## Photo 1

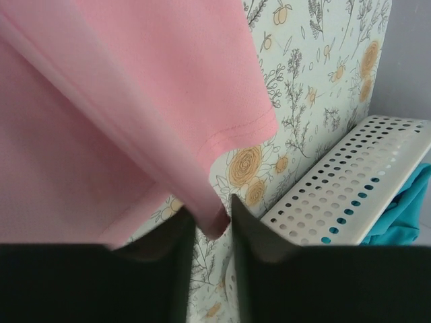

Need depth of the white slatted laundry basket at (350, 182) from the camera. 24.8 centimetres.
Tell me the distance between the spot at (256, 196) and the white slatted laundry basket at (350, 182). 9.0 centimetres.
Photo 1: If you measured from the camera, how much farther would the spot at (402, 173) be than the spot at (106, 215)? 9.7 centimetres.
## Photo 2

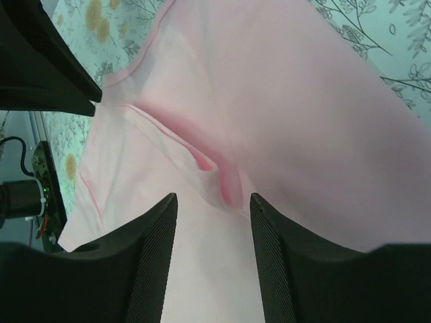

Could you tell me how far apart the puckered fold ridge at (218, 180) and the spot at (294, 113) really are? 7.2 centimetres.
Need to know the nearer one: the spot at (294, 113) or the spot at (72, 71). The spot at (294, 113).
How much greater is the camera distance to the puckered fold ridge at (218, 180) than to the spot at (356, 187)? 5.1 centimetres.
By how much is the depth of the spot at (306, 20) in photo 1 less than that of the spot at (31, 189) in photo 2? 23.7 centimetres.
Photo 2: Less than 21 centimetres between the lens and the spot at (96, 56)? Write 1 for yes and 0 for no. 0
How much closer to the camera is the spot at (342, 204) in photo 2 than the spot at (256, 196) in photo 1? 8.8 centimetres.
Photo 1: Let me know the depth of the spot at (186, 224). 10.2 centimetres.
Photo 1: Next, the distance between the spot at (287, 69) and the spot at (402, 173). 14.4 centimetres.
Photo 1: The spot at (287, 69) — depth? 19.7 centimetres.
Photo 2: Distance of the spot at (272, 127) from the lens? 18.4 centimetres.
